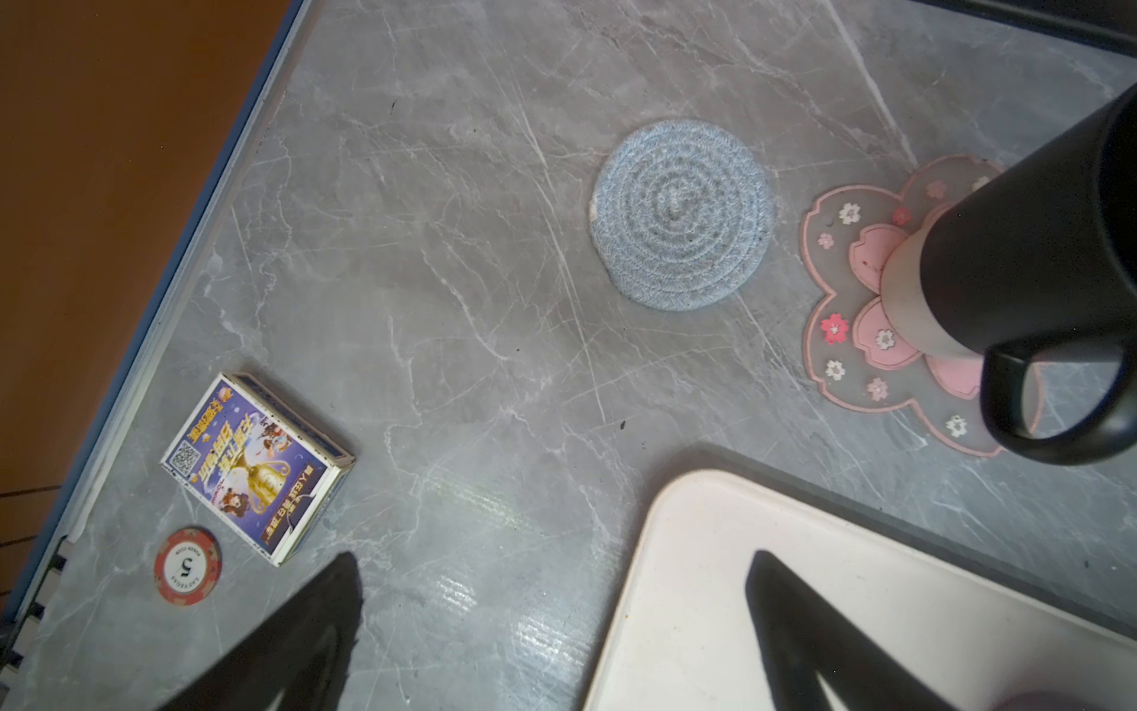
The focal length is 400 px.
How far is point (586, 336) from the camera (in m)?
0.233
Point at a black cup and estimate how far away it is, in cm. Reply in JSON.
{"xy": [1028, 258], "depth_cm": 14.1}
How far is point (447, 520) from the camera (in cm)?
22.6
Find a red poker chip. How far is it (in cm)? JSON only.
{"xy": [187, 564], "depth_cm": 23.3}
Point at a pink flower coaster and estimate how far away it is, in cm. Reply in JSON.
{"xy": [866, 366], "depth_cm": 21.8}
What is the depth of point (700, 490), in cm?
21.4
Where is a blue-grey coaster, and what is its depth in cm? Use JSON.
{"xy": [681, 211], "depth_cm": 23.2}
